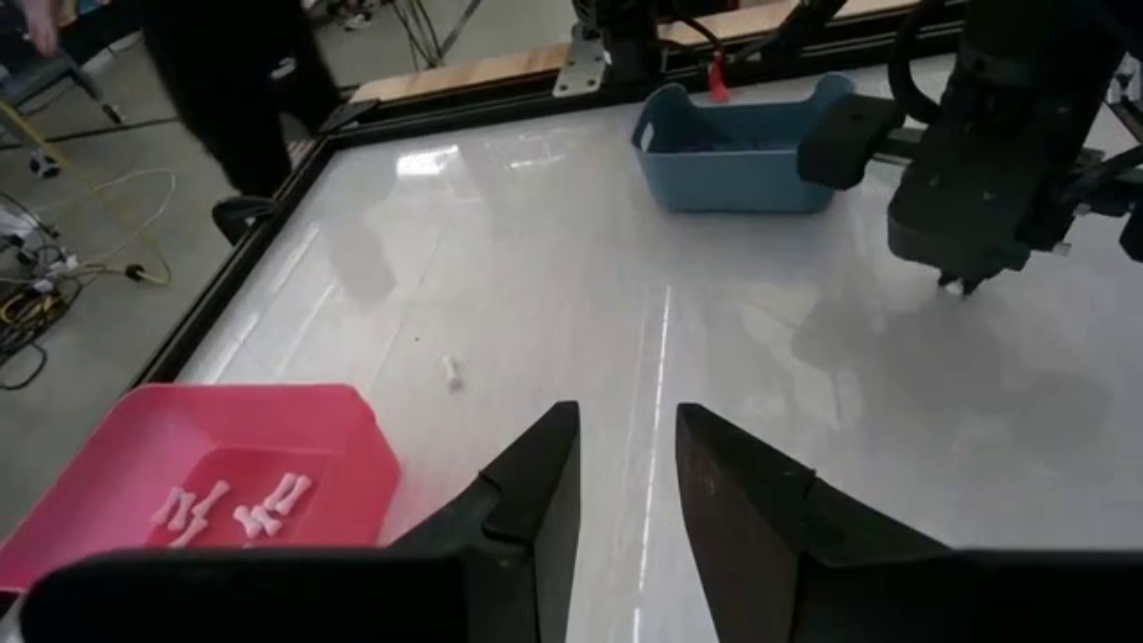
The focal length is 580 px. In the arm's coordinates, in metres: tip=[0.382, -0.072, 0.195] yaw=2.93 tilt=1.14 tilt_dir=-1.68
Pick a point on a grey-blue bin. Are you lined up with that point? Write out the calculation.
Grey-blue bin: pixel (742, 138)
Where the gripper would land if lowered straight down: below the picture
Error right in the picture ≈ 0.093 m
Error up in the picture ≈ 0.387 m
Picture right, in the arm's axes = (cos(yaw), sin(yaw)) = (cos(2.93), sin(2.93)) = (-0.978, 0.210)
Picture up, in the arm's axes = (-sin(yaw), cos(yaw)) = (-0.210, -0.978)
Move = error right * picture right + error up * picture up = 0.093 * (-0.978, 0.210) + 0.387 * (-0.210, -0.978) = (-0.172, -0.359) m
New position = tip + move = (0.382, -0.072) + (-0.172, -0.359) = (0.210, -0.431) m
Length of the move = sqrt((-0.172)^2 + (-0.359)^2) = 0.398 m
Lined up (within 0.02 m)? 0.398 >= 0.02, so no
